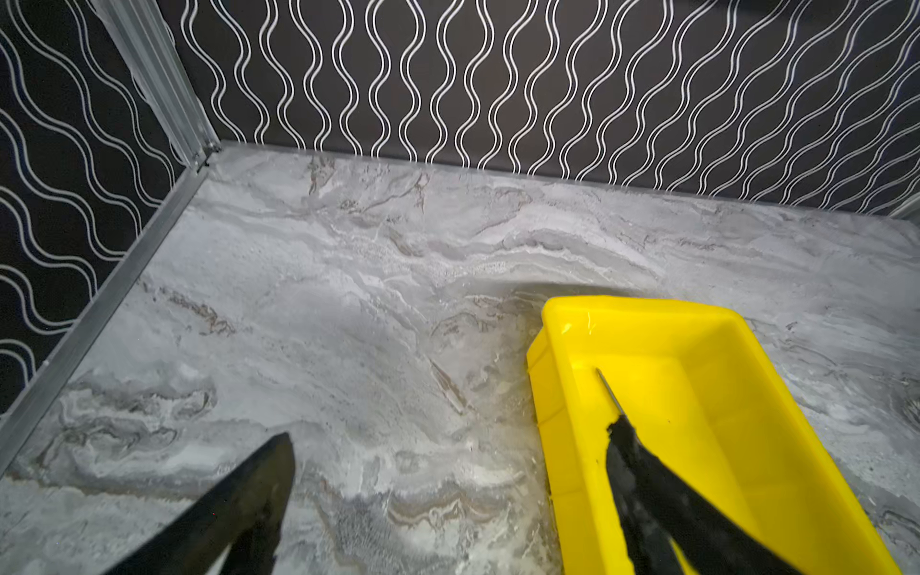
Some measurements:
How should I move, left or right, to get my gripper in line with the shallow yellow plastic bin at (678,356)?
right

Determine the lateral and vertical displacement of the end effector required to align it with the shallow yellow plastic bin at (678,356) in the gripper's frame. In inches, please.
8.8 in right, 4.9 in down

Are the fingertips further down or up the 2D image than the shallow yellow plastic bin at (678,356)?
down

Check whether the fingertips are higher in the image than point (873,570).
yes

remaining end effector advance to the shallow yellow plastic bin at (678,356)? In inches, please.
7.5 in

